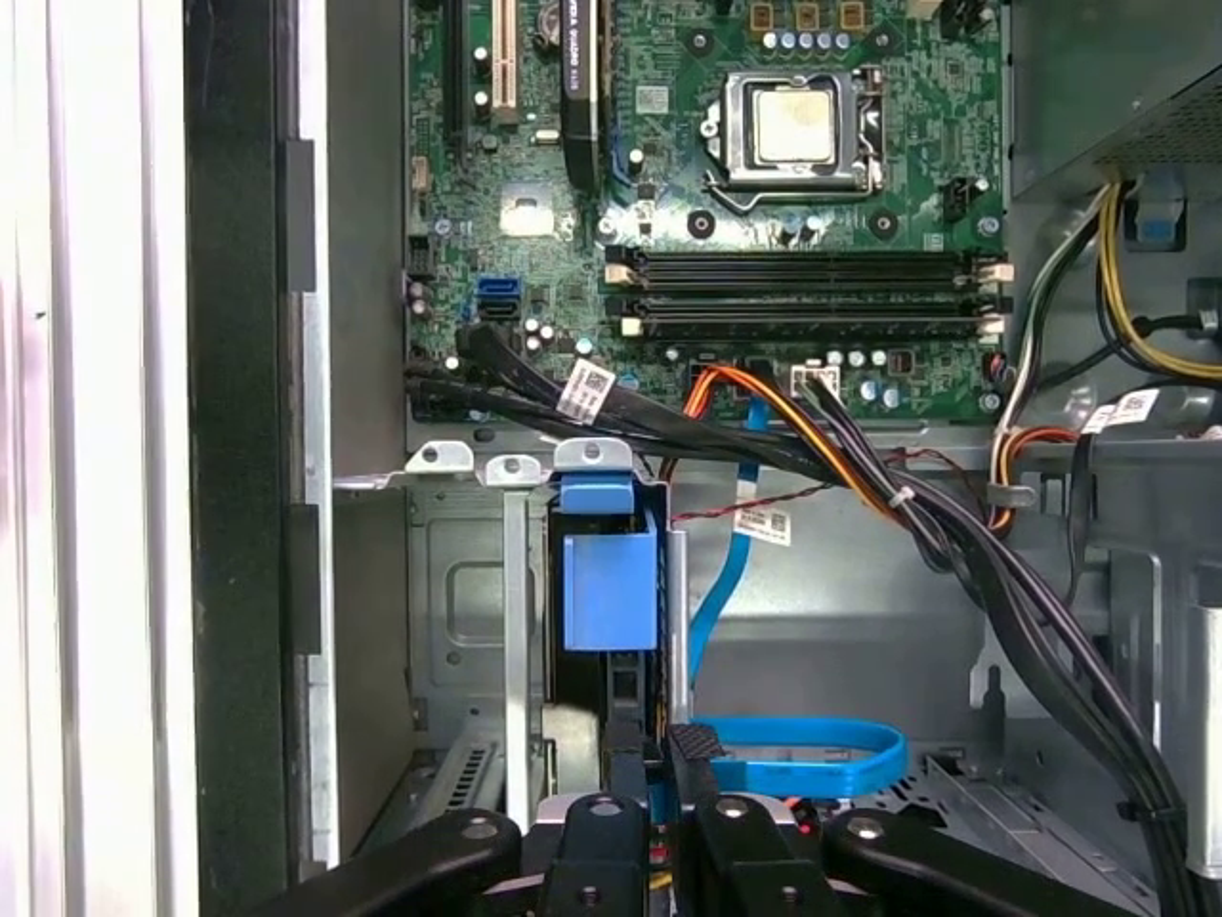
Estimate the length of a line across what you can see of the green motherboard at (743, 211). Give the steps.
Actual size ≈ 24.5 cm
Edges: (409, 211), (1001, 211)
Size in pixels = 1001 − 409 = 592 px
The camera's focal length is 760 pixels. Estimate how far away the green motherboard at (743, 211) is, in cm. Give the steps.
Distance from the camera = focal length × actual size / size in pixels = 760 × 24.5 / 592 = 31.5 cm
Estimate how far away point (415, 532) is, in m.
0.326
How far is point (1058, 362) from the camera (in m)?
0.321
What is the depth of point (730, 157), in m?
0.307
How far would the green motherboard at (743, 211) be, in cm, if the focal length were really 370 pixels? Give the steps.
Distance from the camera = focal length × actual size / size in pixels = 370 × 24.5 / 592 = 15.3 cm
